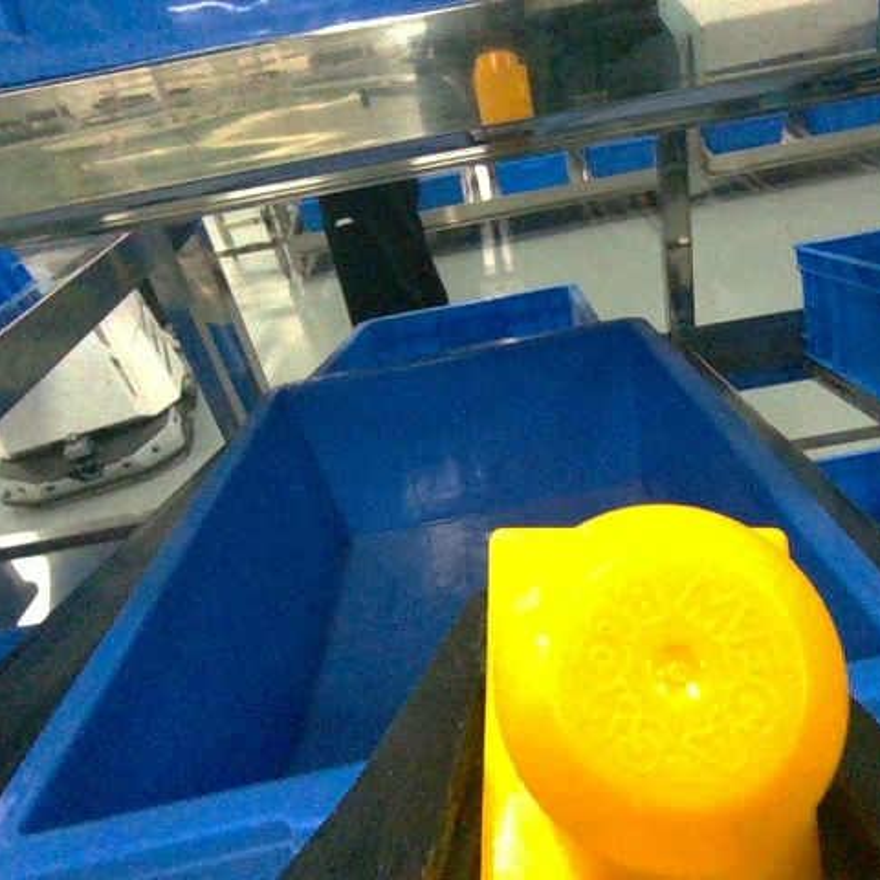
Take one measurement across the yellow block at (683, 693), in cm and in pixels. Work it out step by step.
Actual size ~ 3.1 cm
Opposite edges: (488, 693), (847, 693)
Size in pixels = 847 - 488 = 359 px
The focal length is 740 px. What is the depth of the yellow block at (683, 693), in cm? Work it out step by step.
Distance from the camera = focal length * actual size / size in pixels = 740 * 3.1 / 359 = 6.4 cm
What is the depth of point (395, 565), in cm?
68.5
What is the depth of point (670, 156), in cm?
93.1
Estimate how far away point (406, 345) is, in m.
1.07
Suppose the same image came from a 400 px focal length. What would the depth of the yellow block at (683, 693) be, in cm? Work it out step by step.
Distance from the camera = focal length * actual size / size in pixels = 400 * 3.1 / 359 = 3.5 cm
